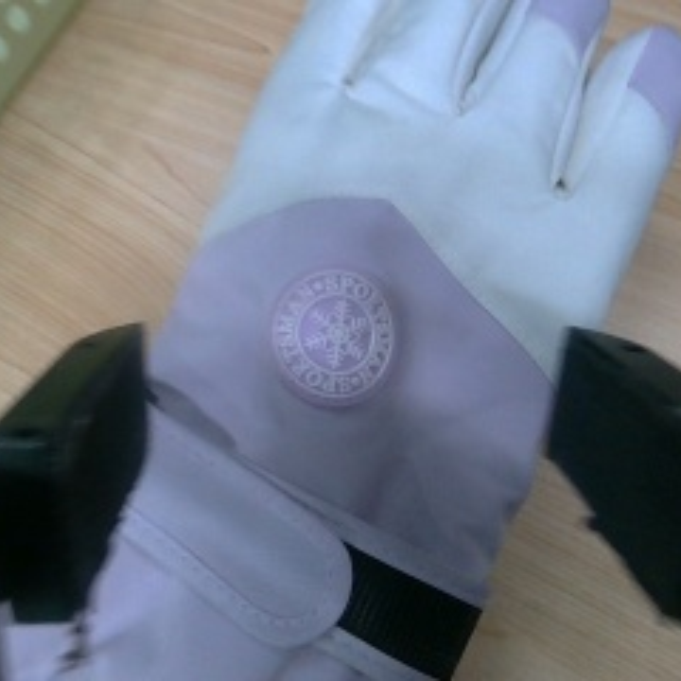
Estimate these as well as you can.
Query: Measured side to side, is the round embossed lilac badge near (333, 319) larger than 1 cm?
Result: Yes
